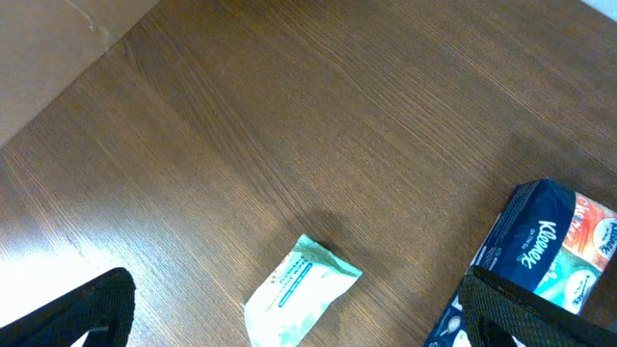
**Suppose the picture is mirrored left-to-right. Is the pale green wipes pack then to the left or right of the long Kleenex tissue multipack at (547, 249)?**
Right.

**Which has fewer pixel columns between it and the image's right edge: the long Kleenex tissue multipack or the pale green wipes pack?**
The long Kleenex tissue multipack.

